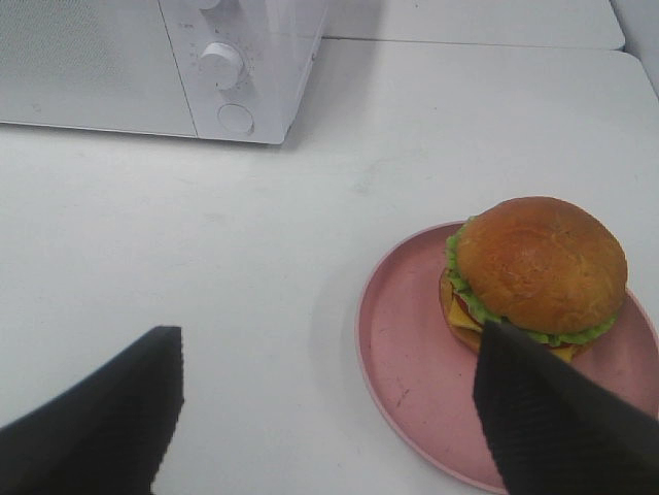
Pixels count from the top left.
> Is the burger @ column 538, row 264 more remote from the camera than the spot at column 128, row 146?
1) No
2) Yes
1) No
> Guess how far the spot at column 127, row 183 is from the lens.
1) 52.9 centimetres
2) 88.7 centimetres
1) 52.9 centimetres
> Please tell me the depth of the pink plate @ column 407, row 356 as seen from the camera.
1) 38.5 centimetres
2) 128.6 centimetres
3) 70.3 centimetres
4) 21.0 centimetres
1) 38.5 centimetres
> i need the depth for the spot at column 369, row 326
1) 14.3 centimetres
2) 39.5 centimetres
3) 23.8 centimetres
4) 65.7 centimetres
2) 39.5 centimetres
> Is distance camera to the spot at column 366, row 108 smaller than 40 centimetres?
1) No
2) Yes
1) No
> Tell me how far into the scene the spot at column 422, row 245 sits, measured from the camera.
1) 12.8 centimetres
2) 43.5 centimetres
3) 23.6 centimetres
2) 43.5 centimetres
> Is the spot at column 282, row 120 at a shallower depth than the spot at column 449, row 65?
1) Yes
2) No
1) Yes
